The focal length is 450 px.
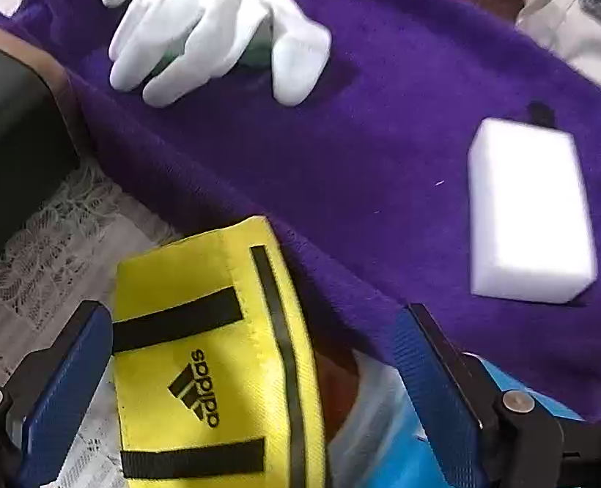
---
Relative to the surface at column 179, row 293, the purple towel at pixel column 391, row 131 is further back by 8.4 cm.
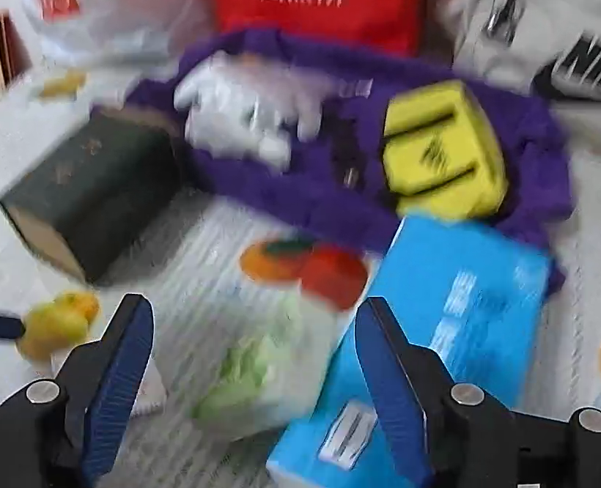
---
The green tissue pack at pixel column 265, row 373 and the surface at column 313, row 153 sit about 22.7 cm from each other.
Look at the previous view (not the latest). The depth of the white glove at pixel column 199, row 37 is 18.2 cm.
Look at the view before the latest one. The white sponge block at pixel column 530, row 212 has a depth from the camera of 17.3 cm.
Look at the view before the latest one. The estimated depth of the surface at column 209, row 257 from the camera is 13.8 cm.
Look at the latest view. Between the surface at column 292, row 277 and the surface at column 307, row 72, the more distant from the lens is the surface at column 307, row 72.
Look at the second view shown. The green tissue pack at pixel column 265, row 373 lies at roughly 17.1 cm from the camera.
